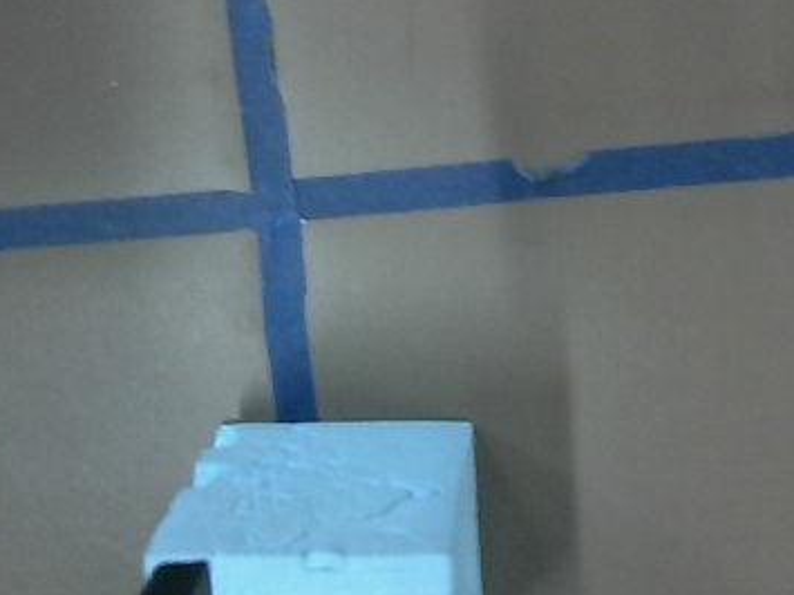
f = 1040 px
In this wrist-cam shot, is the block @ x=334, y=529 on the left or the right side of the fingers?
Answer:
left
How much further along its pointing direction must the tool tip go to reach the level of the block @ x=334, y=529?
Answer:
0.038 m
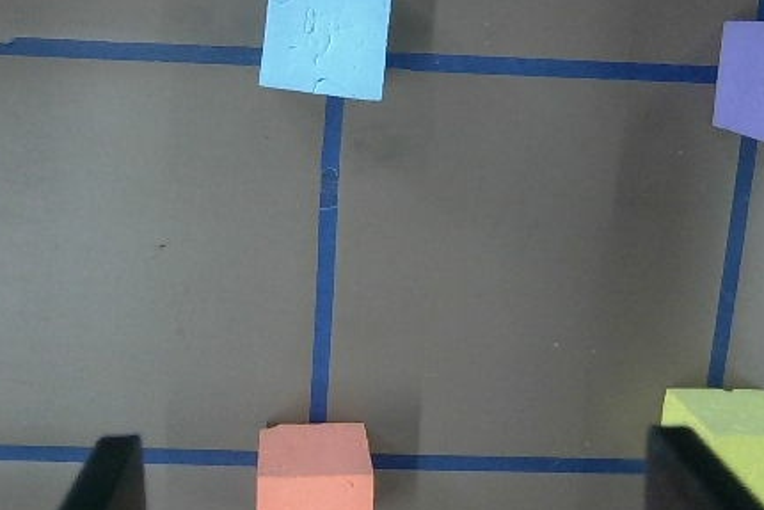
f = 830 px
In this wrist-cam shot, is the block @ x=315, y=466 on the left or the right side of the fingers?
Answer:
left
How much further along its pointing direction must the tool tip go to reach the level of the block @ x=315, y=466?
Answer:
0.270 m
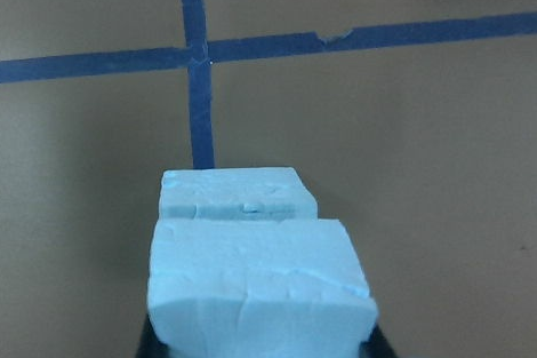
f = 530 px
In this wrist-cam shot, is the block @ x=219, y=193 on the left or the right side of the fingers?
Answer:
left
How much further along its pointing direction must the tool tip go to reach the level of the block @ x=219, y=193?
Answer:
0.054 m
